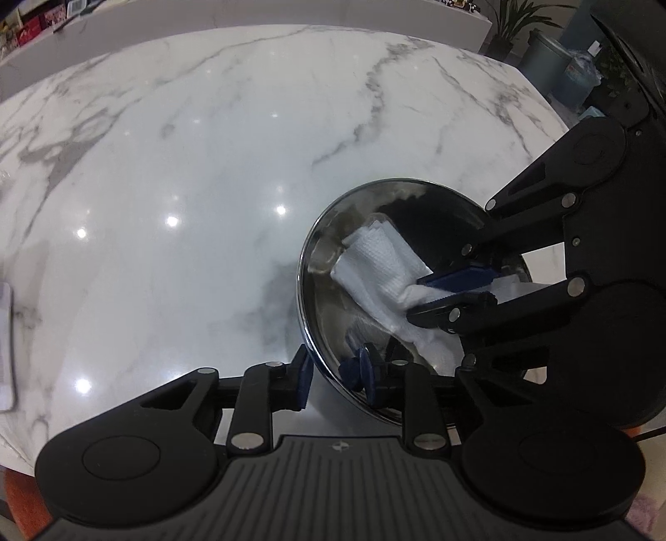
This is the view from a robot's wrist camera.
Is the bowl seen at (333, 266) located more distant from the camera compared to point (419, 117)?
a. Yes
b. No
b. No
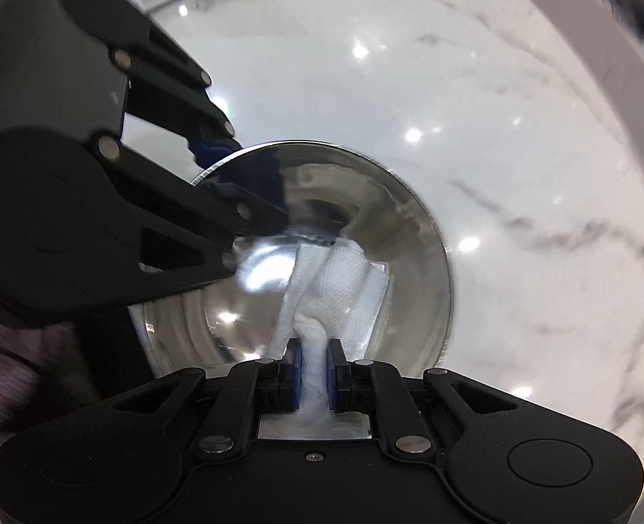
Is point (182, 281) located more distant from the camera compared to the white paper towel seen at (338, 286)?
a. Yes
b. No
b. No
